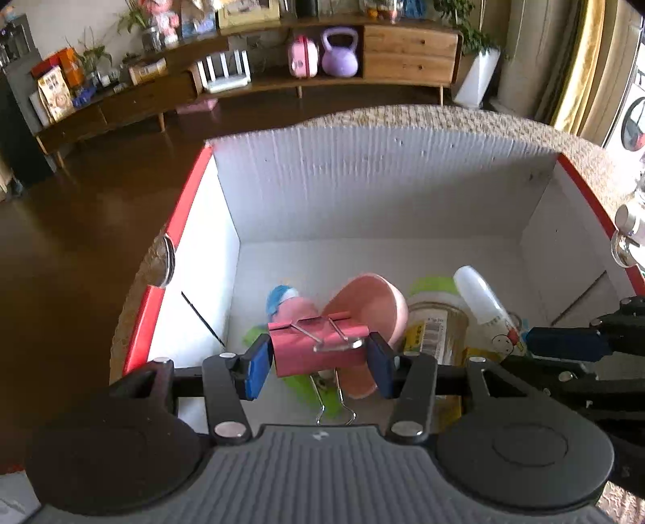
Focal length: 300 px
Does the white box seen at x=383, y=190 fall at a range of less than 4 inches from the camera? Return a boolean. false
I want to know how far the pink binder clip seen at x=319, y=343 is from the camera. From the viewpoint of this photo, the pink binder clip seen at x=319, y=343 is 5.5 inches away.
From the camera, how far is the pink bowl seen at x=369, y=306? In camera coordinates, the pink bowl seen at x=369, y=306 has a depth of 6.7 inches.
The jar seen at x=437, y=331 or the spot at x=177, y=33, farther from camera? As for the jar seen at x=437, y=331 and the spot at x=177, y=33, the farther away is the spot at x=177, y=33.
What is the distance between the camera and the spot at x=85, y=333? Seen from the camera, the spot at x=85, y=333 lies at a depth of 31.0 inches.
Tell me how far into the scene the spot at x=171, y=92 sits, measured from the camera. Along the camera's viewing axis, the spot at x=171, y=92 is 47.8 inches out.
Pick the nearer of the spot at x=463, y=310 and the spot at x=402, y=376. For the spot at x=463, y=310 versus the spot at x=402, y=376, closer to the camera is the spot at x=402, y=376.
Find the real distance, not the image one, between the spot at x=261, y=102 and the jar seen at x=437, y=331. The distance from the spot at x=261, y=102 to the jar seen at x=437, y=331 is 66.5 inches.
